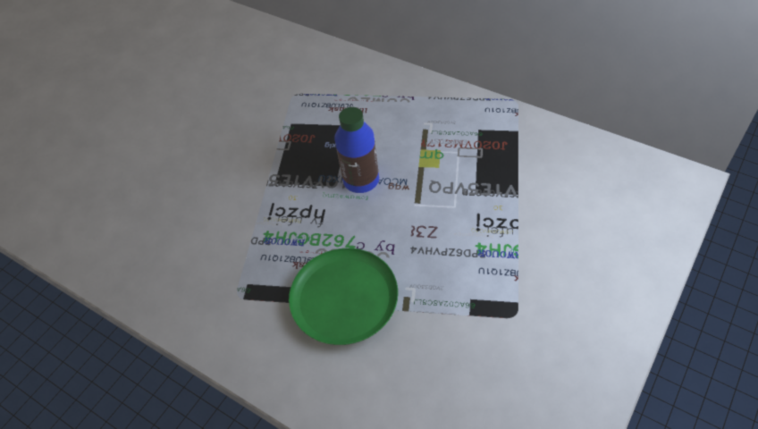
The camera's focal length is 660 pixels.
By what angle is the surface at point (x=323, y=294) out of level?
0 degrees
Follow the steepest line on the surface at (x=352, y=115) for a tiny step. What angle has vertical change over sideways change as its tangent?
0 degrees
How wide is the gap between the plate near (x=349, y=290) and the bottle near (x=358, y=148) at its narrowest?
98 mm
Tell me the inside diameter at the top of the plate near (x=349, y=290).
130 mm
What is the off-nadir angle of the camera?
37 degrees
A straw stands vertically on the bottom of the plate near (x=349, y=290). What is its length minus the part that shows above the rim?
10 mm
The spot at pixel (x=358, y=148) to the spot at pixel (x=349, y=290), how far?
176 mm
